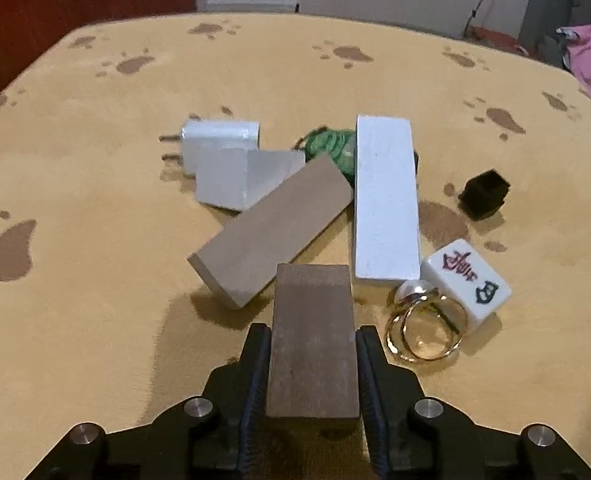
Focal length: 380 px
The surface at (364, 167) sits 7 inches from the camera.
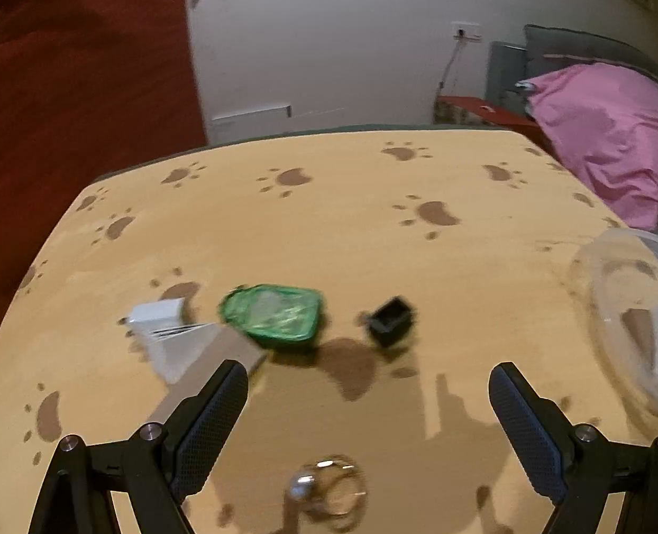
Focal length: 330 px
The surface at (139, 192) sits 15 inches from the camera.
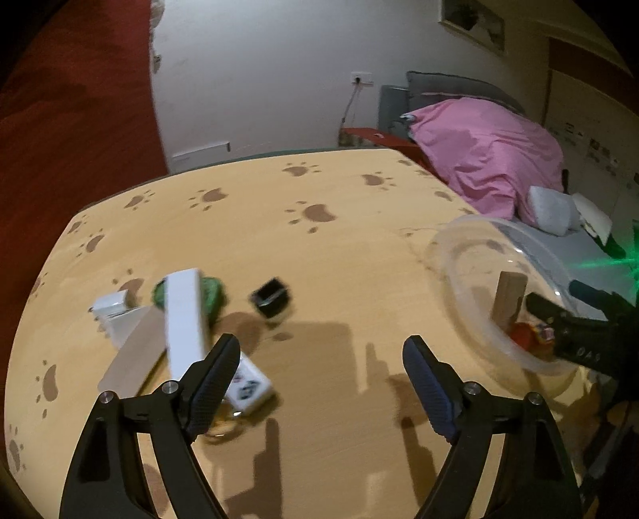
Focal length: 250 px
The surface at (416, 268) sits 10 inches from the camera.
